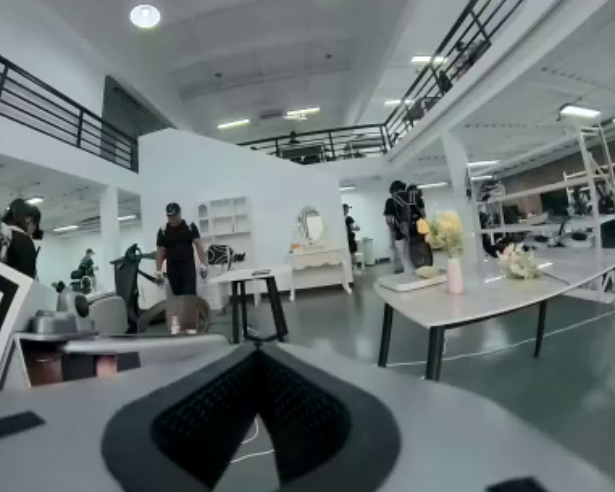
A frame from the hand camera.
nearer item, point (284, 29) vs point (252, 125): point (284, 29)
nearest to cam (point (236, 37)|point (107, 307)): point (107, 307)
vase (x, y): (456, 275)
